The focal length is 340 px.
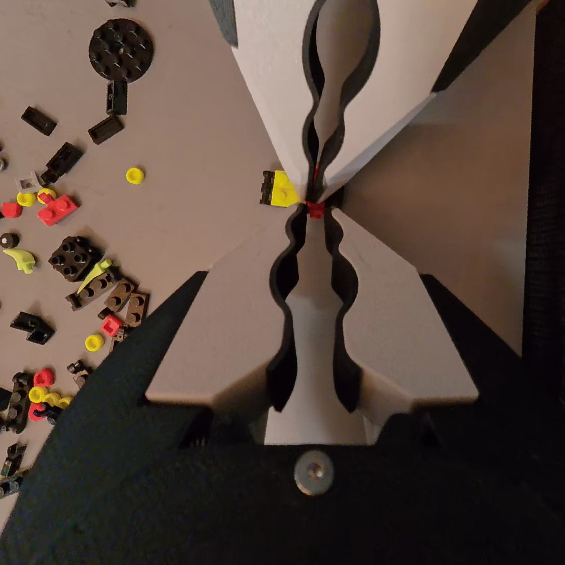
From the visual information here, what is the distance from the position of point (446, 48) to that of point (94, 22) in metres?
0.184

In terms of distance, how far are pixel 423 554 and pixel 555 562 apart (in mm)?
16

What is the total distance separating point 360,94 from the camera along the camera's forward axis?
0.294 ft

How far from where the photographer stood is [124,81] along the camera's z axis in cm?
16.8

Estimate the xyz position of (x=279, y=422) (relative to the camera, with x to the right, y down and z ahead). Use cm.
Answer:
(0.0, 6.5, 17.1)

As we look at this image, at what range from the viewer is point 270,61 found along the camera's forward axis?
87 mm

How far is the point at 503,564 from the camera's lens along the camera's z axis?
43 millimetres

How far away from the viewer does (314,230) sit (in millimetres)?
160

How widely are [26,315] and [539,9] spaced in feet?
1.030

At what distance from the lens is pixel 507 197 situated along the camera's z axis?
0.463 ft

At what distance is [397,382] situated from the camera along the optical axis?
67mm

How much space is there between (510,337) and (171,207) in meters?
0.174

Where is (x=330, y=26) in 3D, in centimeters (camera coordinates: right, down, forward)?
(2.4, -12.6, 14.8)

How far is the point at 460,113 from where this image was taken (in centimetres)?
14.1

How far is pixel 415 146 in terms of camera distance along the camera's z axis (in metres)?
0.147

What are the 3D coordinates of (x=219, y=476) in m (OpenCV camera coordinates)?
(-0.009, 0.028, 0.055)

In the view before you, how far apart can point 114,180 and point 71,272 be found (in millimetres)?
49

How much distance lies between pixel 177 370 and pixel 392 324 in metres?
0.048
